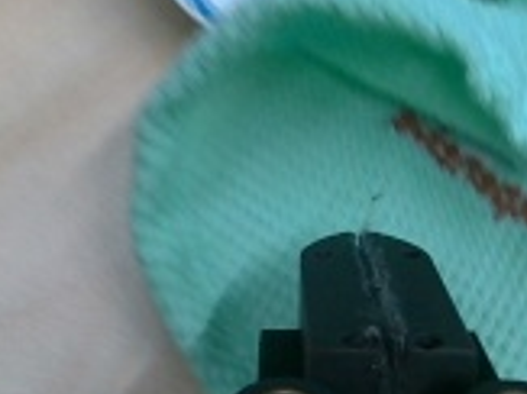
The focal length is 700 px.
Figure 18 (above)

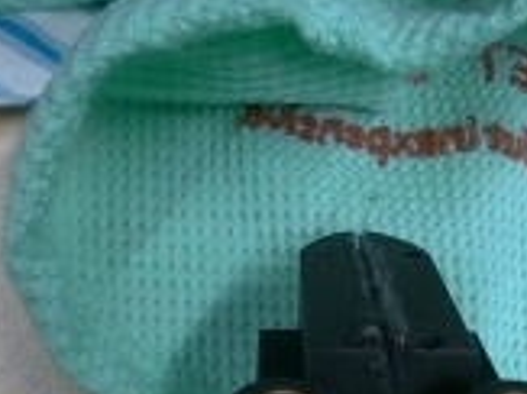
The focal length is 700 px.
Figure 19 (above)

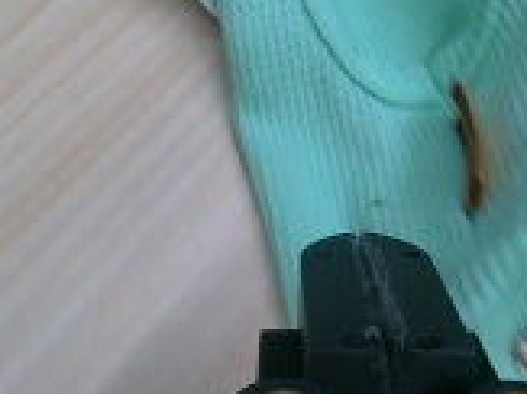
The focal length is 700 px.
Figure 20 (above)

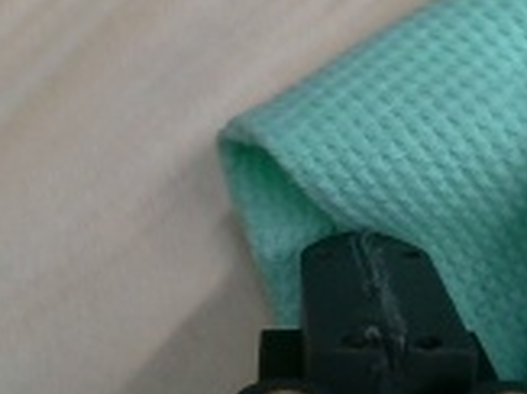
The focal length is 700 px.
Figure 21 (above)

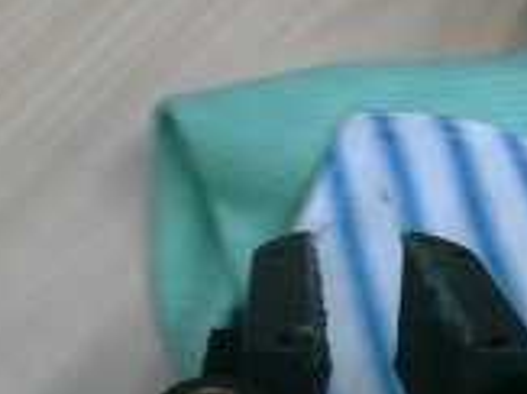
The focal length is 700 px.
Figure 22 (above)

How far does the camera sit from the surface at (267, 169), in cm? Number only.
15.2
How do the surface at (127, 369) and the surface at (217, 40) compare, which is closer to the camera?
surface at (127, 369)
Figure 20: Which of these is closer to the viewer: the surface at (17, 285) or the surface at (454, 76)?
surface at (17, 285)
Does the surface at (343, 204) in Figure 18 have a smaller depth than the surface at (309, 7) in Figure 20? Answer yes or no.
Yes.
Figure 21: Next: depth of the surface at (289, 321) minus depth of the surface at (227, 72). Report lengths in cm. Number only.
-2.5
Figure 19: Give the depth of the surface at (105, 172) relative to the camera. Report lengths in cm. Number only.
9.6
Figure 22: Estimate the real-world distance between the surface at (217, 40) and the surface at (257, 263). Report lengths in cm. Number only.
11.9
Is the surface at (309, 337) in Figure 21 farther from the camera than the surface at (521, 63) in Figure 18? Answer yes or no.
No.
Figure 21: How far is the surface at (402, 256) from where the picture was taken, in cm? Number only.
9.5
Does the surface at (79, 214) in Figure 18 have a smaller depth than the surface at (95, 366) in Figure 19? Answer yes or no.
No.
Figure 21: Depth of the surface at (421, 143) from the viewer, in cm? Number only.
9.4
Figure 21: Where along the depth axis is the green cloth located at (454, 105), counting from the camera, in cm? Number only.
9.5
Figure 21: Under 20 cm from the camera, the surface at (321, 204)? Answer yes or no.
Yes.
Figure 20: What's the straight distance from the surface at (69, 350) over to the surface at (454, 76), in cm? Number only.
11.0
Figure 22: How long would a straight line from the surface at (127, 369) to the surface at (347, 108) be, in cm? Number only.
7.7
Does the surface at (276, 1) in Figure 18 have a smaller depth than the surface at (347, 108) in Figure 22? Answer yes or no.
Yes.
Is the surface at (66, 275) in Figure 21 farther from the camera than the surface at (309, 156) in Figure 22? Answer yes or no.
No.
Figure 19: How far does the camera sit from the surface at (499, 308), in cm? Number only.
10.2
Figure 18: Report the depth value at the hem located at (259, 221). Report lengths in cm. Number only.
10.1
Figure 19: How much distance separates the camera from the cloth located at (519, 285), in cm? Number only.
10.7
